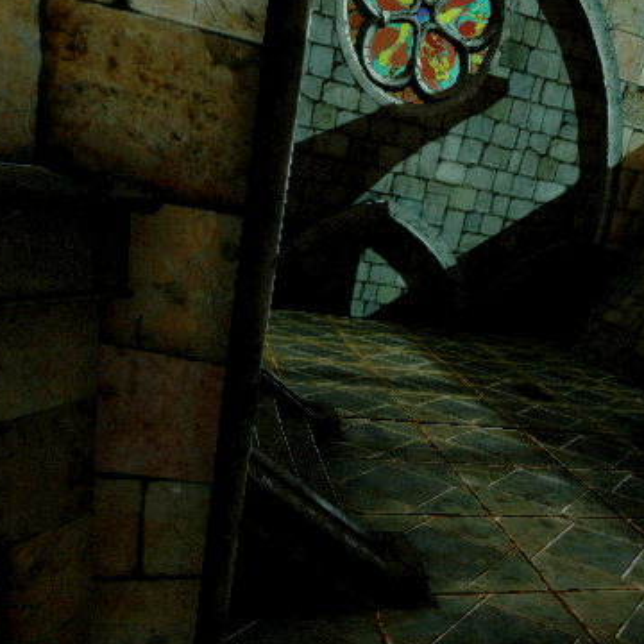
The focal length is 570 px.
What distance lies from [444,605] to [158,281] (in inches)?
115

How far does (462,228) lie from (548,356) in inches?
115

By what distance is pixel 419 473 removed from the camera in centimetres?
521

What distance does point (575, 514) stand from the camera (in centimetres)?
493

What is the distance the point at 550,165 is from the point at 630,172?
175 cm

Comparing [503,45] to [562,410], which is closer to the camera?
[562,410]

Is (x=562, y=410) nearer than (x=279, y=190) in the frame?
No

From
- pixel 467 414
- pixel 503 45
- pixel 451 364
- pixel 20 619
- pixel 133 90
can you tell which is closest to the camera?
pixel 133 90

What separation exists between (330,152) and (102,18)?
29.4ft

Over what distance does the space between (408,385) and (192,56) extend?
6.47m

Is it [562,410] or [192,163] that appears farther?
[562,410]

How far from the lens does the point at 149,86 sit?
156cm

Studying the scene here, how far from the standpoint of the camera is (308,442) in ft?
16.4

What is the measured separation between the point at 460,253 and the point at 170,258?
10.1 m

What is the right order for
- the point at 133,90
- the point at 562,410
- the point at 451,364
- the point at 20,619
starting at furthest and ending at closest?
the point at 451,364 > the point at 562,410 > the point at 20,619 > the point at 133,90

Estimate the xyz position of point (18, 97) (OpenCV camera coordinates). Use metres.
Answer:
(-0.72, -0.52, 1.50)

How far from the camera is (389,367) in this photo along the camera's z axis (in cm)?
829

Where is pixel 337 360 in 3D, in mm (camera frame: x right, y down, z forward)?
(236, 592, 8188)

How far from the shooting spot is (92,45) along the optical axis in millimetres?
1508

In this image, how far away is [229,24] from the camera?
1.56 meters

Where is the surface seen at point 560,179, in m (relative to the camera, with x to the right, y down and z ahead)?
(4.58, -2.63, 11.23)

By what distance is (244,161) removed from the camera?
64.8 inches

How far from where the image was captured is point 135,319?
1694mm
